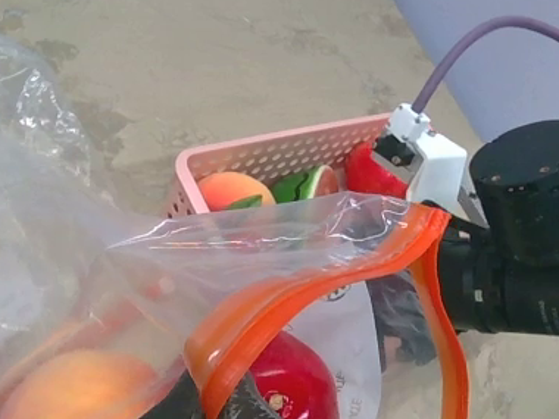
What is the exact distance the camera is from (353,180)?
1.872 ft

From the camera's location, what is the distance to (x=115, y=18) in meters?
0.579

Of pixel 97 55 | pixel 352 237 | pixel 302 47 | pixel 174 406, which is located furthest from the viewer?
pixel 302 47

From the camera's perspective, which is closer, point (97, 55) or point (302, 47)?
point (97, 55)

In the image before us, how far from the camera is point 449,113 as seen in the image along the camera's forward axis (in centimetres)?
79.0

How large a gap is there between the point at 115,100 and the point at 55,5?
0.383ft

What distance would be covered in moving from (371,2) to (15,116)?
22.89 inches

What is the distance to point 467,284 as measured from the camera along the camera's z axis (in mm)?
338

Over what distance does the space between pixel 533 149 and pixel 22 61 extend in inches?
13.33

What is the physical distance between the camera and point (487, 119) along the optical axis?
82.6cm

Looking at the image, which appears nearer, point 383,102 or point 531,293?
point 531,293

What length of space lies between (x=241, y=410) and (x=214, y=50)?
22.41 inches

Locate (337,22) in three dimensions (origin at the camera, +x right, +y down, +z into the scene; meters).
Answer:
(0.074, -0.239, 0.768)

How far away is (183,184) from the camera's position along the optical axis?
409 mm

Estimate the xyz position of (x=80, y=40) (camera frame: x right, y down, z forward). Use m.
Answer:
(-0.187, -0.157, 0.542)

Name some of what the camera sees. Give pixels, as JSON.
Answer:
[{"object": "red apple", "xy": [299, 385]}]

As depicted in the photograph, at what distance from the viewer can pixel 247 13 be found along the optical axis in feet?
2.253

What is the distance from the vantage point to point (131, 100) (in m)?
0.535
